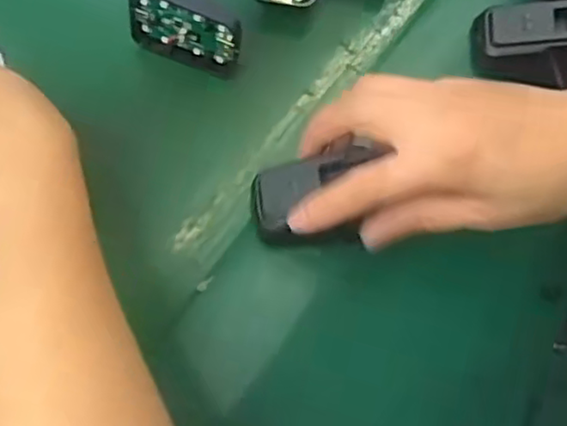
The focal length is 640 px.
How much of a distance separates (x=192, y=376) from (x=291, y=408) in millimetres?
51

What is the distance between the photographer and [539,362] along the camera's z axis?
1.092ft

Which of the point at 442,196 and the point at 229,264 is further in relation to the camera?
the point at 229,264

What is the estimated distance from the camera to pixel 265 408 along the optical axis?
1.040ft

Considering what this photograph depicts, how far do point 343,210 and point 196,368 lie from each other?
0.353ft

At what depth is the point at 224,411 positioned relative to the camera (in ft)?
1.024

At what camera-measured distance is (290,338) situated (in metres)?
0.336

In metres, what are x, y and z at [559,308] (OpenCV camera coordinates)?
(0.140, 0.048, 0.345)

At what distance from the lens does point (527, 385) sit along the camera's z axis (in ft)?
1.079

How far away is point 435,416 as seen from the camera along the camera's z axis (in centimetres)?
32.3

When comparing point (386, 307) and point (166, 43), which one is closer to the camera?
point (386, 307)

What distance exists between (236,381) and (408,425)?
85 millimetres

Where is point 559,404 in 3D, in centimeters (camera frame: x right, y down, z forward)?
(13.0, 9.0, 32.2)

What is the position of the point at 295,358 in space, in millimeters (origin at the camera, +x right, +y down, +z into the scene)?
(6, 73, 332)

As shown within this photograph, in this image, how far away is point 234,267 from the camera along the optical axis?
34.9 centimetres

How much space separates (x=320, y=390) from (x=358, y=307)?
4.7 centimetres

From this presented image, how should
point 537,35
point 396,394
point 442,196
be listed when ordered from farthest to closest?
point 537,35 > point 396,394 > point 442,196

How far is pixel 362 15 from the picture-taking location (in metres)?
0.422

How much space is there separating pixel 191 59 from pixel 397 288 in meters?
0.183

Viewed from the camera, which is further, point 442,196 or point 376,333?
point 376,333

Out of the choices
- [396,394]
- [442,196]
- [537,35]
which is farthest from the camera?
[537,35]

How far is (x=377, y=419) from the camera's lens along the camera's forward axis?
0.321 m

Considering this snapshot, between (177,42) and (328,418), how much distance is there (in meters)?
0.231
